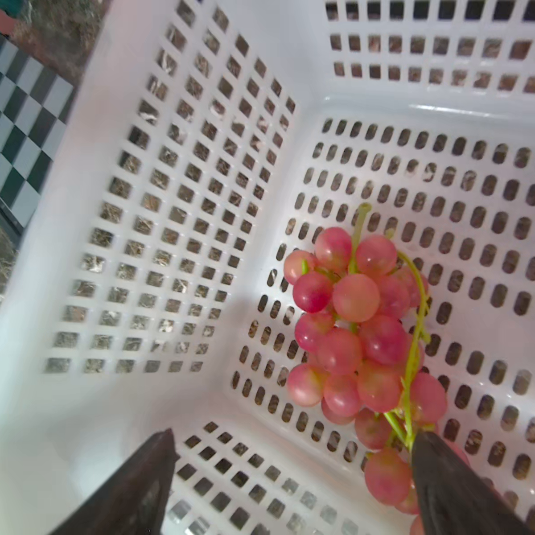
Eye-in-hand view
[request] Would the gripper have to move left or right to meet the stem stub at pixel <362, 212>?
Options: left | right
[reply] right
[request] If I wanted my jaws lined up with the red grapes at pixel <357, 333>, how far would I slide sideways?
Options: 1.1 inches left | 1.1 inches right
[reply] 1.1 inches right
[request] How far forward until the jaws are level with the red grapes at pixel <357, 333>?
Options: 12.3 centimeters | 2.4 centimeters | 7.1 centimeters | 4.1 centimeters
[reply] 4.1 centimeters
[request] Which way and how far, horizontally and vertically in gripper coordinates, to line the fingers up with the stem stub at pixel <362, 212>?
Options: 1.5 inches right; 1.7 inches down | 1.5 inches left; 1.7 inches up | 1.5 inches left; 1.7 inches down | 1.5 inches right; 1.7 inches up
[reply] 1.5 inches right; 1.7 inches up
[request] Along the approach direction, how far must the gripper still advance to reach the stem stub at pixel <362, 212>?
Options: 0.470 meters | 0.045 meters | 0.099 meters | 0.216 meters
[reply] 0.099 meters
